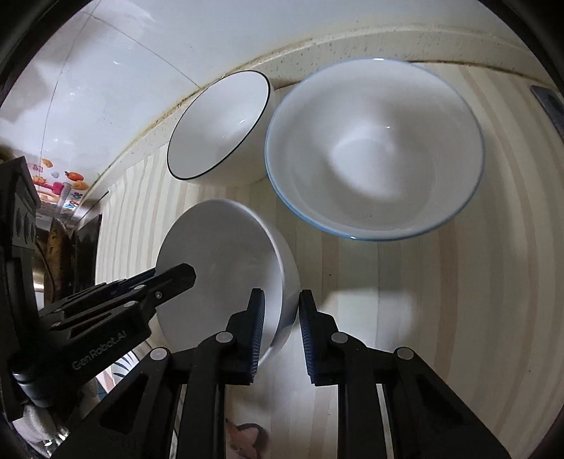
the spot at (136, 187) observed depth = 12.6 inches
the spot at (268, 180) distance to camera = 7.3 inches
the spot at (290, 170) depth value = 4.6 inches
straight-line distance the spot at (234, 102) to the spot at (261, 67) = 2.0 inches
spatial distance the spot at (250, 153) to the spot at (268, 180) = 1.9 inches
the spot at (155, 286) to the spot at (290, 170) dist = 4.2 inches
